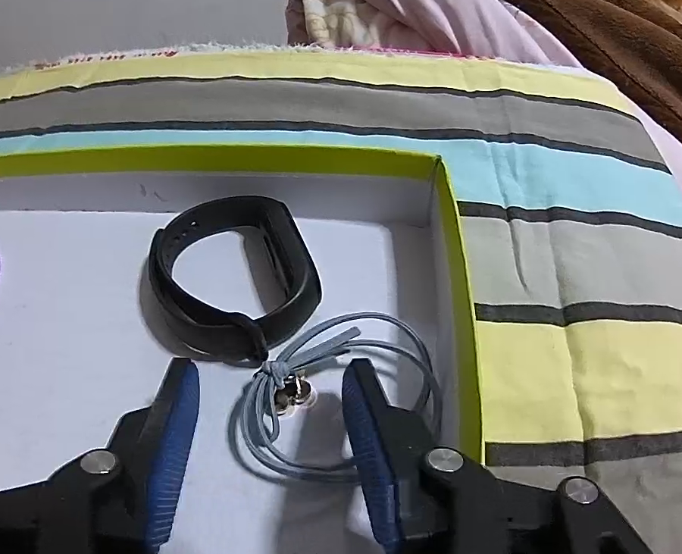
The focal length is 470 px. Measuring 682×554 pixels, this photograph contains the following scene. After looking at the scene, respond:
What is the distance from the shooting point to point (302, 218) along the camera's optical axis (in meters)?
0.181

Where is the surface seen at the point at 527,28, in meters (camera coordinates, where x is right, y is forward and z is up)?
(0.188, 0.375, 0.230)

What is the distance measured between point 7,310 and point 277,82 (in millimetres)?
192

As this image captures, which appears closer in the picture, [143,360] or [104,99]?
[143,360]

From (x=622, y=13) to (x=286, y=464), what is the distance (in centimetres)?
53.6

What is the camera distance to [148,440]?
3.23 inches

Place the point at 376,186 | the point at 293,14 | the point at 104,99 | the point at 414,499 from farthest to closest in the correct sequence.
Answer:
the point at 293,14, the point at 104,99, the point at 376,186, the point at 414,499

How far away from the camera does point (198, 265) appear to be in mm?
168

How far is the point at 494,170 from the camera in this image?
0.675 feet

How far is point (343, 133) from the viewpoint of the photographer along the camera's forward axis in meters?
0.224

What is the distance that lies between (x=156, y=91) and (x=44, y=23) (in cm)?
102.5

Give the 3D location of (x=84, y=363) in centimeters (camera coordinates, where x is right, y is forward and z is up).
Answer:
(-8.6, 14.0, -3.1)

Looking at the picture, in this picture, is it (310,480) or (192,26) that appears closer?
(310,480)

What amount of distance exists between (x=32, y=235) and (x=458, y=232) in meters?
0.178

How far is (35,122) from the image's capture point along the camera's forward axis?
246mm

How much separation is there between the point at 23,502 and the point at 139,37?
126.1 cm

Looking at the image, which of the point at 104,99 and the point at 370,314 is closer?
the point at 370,314

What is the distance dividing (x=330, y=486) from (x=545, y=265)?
114 millimetres

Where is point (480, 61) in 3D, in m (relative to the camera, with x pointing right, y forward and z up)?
(0.097, 0.277, 0.139)

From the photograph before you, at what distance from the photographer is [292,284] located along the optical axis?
14.4 cm

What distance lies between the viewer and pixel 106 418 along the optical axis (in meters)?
0.128

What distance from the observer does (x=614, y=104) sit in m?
0.252

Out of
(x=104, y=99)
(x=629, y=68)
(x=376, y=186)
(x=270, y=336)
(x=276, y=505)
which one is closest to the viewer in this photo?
(x=276, y=505)
